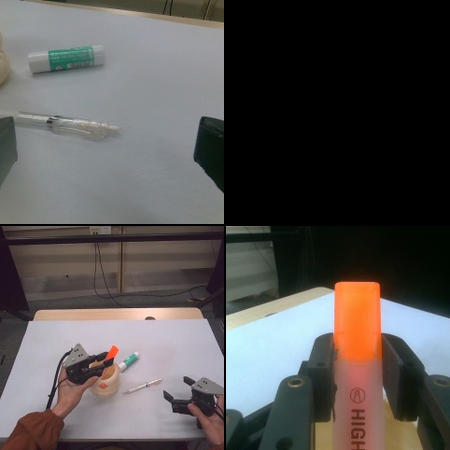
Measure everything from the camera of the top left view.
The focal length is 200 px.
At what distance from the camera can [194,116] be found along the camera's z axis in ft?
0.66

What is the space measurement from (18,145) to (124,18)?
33.8cm

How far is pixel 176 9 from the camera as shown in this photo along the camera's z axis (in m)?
1.37

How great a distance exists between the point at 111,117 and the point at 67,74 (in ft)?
0.31

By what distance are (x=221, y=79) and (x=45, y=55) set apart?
209 millimetres

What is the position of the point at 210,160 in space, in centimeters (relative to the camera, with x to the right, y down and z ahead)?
(4.1, 2.0, 9.0)

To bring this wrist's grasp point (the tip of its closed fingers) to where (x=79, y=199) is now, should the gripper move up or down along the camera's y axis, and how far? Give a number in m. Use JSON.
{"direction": "down", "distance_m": 0.053}

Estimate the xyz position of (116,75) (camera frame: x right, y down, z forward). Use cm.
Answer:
(0.4, -4.5, 25.3)

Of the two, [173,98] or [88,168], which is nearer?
[88,168]

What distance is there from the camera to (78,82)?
23.9 centimetres

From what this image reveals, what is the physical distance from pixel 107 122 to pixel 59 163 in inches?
2.35

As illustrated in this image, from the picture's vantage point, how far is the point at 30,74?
25.2 cm

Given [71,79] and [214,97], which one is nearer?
[214,97]

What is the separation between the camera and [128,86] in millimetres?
235

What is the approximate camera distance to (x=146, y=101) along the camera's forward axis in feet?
0.71

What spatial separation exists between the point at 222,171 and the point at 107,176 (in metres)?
0.08

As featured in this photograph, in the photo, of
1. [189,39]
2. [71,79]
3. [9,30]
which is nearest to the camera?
[71,79]

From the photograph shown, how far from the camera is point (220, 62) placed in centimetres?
27.7

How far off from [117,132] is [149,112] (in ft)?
0.14

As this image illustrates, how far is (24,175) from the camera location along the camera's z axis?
0.15 metres

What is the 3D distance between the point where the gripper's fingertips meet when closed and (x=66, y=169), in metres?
0.06

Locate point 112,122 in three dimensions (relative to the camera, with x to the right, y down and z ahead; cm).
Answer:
(0.0, 1.0, 19.1)

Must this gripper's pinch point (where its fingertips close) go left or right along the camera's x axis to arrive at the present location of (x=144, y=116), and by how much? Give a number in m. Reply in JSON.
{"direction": "right", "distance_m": 0.035}

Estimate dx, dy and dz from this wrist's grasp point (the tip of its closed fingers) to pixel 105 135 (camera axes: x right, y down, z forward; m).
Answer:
(-0.001, 0.014, 0.066)

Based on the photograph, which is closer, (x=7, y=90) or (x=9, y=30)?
(x=7, y=90)

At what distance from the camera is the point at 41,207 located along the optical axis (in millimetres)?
130

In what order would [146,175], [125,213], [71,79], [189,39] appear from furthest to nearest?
1. [189,39]
2. [71,79]
3. [146,175]
4. [125,213]
